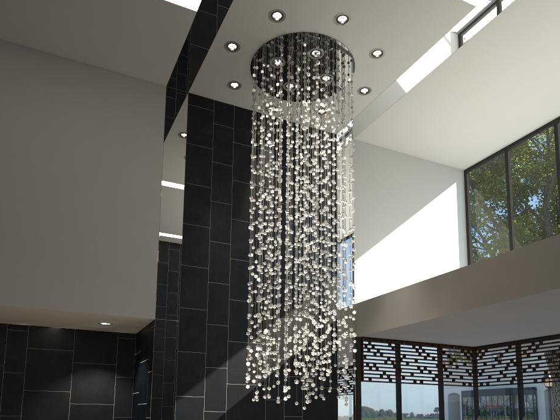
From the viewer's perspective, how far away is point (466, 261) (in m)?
8.87

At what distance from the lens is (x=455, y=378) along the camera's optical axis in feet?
25.6

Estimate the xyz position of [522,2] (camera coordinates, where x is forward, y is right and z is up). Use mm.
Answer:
(6110, 2532, 2096)

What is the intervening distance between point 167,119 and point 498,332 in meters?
5.27

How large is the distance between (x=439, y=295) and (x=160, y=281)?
3396 millimetres

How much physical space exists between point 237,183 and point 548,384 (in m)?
5.18

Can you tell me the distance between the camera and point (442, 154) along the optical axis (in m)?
9.02

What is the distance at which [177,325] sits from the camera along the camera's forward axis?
20.8 ft

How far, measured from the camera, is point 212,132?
24.8ft

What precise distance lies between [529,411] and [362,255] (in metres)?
3.34

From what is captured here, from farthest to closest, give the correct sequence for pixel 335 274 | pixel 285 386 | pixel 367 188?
pixel 367 188, pixel 335 274, pixel 285 386

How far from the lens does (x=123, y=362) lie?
7.11 m

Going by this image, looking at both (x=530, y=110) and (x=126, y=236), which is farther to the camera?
(x=530, y=110)

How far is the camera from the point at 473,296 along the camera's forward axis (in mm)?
5545

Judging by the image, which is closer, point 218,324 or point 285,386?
point 285,386

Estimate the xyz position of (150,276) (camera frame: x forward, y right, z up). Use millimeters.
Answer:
(6433, -1605, -817)

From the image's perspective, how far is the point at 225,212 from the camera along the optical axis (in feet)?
23.6

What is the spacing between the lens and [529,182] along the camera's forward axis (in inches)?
322

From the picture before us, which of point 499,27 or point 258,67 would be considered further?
point 258,67

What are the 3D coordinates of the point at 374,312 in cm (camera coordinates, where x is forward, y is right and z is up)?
(711, 132, -140)

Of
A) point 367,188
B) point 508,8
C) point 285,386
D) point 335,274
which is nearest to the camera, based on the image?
point 285,386

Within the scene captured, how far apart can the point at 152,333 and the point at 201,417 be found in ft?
4.02

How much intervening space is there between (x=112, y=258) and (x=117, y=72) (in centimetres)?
244
